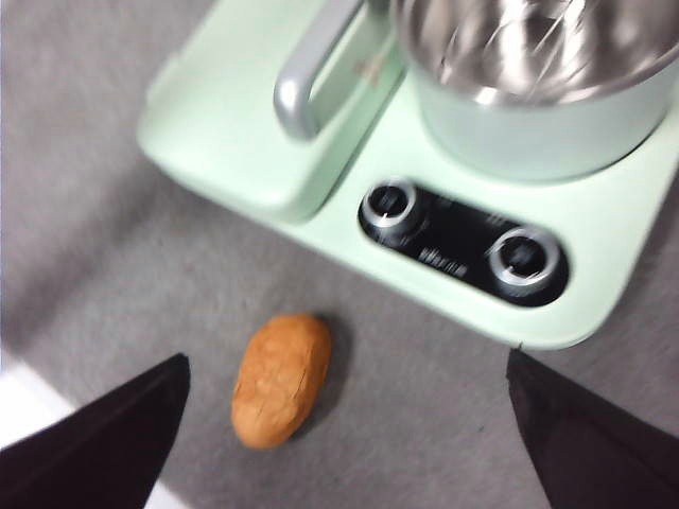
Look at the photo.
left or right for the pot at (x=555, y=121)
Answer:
right
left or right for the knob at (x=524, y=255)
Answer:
right
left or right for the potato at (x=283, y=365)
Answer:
left
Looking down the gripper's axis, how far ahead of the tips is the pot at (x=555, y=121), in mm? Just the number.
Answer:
134
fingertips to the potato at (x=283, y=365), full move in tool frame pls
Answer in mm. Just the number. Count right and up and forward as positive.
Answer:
(-42, -108, 159)
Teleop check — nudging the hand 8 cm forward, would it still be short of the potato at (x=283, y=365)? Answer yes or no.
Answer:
yes
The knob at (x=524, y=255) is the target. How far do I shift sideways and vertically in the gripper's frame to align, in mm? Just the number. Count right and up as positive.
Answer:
(96, -23)
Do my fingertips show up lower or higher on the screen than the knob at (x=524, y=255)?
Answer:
lower
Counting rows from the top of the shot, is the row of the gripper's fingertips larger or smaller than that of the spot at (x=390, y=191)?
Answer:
larger
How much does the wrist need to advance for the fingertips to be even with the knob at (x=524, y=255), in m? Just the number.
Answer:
0.139
